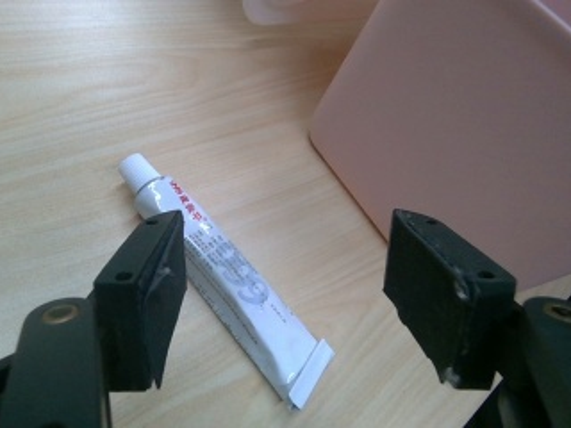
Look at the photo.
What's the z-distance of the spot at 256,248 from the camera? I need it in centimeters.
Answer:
The camera's distance to the spot at 256,248 comes out to 19.6 cm.
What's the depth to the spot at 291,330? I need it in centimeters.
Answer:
The estimated depth of the spot at 291,330 from the camera is 16.9 cm.
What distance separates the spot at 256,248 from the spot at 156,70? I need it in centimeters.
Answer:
Measured in 3D, the distance from the spot at 256,248 to the spot at 156,70 is 12.7 cm.
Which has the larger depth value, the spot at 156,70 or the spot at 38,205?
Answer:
Of the spot at 156,70 and the spot at 38,205, the camera is farther from the spot at 156,70.
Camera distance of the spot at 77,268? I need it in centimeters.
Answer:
The spot at 77,268 appears at a camera distance of 15.5 cm.
